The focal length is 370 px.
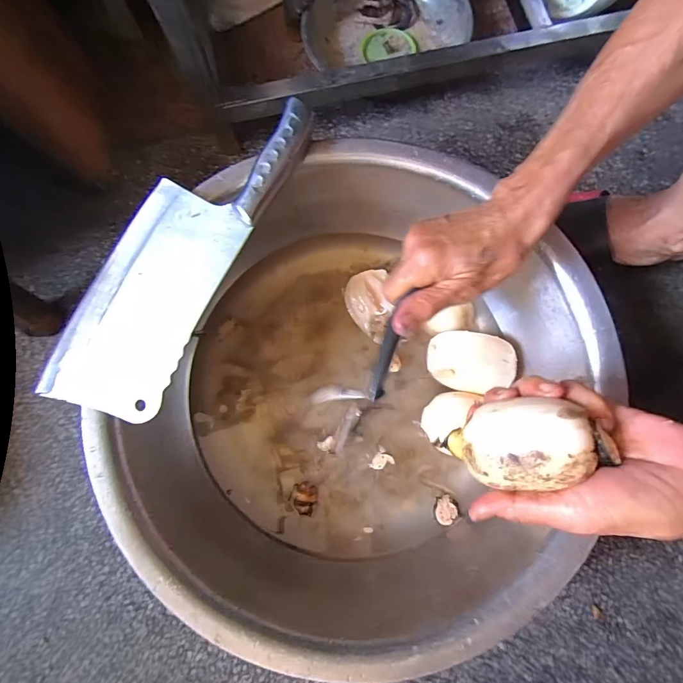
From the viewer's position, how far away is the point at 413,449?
0.396m

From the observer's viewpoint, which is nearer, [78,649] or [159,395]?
[159,395]

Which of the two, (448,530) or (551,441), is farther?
(448,530)

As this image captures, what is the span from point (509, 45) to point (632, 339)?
0.371 metres

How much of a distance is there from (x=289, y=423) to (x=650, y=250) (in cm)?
40.3

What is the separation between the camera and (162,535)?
29.7 cm

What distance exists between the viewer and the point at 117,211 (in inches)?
18.72

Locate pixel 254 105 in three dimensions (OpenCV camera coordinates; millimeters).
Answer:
(-98, -268, 421)

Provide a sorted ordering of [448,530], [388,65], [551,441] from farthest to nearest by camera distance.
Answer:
[388,65]
[448,530]
[551,441]

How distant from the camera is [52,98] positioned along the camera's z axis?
0.408m

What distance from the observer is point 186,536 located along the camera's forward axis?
31.1 cm

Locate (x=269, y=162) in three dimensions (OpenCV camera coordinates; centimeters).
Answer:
(-6.2, -15.3, 31.8)

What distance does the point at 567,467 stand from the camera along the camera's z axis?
0.205m

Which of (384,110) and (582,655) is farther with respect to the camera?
(384,110)

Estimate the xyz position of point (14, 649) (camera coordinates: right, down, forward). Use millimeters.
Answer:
(-338, 318, 384)

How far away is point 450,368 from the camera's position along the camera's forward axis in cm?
37.5

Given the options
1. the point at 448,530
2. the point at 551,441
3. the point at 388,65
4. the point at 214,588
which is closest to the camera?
the point at 551,441

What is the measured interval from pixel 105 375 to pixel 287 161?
0.770 ft

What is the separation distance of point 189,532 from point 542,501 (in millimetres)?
275

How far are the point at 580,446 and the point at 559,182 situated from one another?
0.174m

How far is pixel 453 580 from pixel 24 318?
20.21 inches

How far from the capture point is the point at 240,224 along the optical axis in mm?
318

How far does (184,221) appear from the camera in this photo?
1.071 ft
